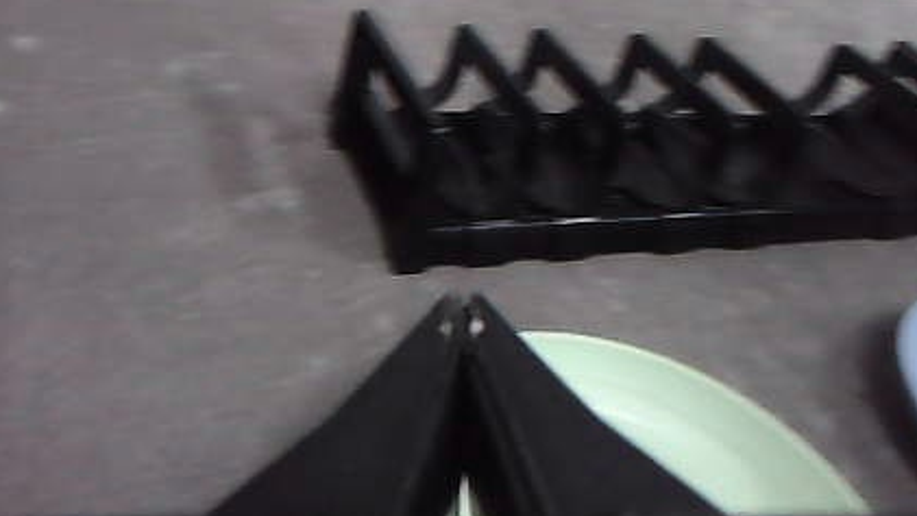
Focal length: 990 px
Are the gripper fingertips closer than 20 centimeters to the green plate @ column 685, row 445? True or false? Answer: False
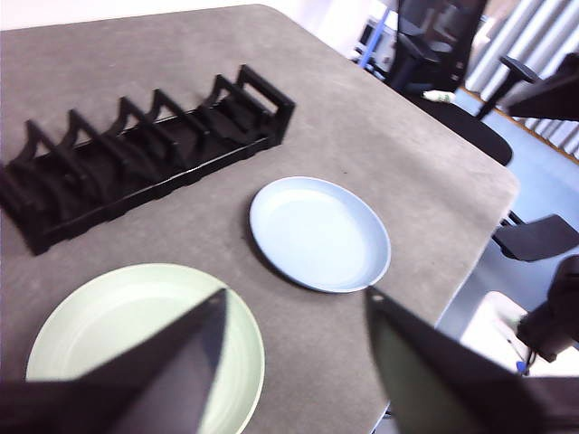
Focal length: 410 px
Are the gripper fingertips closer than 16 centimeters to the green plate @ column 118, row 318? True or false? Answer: False
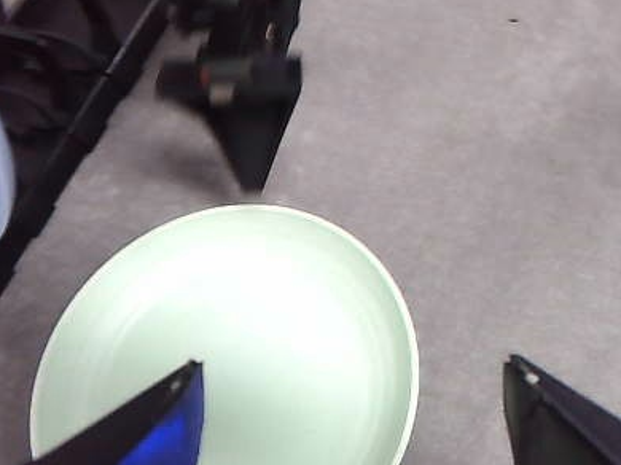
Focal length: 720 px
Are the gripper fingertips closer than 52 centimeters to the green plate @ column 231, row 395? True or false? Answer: True
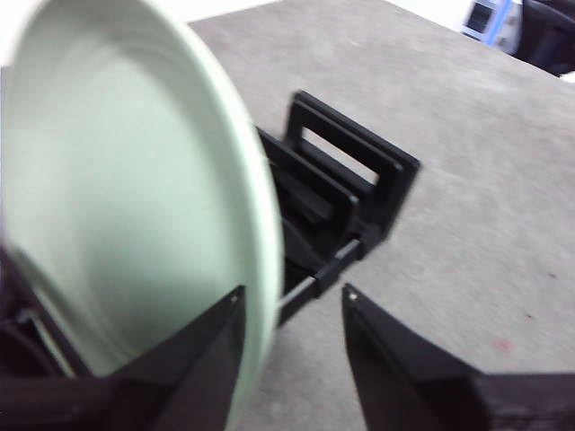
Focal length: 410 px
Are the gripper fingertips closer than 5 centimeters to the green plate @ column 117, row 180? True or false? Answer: False
